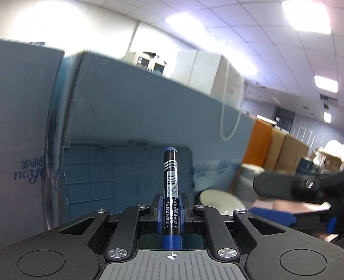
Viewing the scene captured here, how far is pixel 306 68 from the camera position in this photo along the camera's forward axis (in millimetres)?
2943

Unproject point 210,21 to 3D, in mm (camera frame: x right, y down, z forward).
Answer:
(679, -2113, 2794)

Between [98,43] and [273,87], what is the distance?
16.953ft

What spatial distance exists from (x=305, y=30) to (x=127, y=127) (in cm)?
293.5

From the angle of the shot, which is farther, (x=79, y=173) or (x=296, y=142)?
(x=296, y=142)

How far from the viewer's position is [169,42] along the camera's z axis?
4.017 metres

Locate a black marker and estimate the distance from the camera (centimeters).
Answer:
[171, 180], 12.7 centimeters

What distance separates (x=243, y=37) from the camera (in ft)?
9.828

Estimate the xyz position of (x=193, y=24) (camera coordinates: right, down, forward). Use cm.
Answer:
(40.0, -225.3, 314.2)

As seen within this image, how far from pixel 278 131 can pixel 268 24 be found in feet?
8.359

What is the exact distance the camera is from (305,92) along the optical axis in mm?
4311

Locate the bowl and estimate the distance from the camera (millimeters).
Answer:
(219,201), 375 millimeters

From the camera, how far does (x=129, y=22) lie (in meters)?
3.341

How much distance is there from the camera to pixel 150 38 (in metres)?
3.721

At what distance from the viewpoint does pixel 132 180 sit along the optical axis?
0.214 meters

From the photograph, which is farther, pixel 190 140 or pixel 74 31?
pixel 74 31

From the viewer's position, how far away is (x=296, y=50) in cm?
250.2

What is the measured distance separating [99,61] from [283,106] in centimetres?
649.9

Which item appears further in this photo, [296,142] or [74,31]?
[74,31]
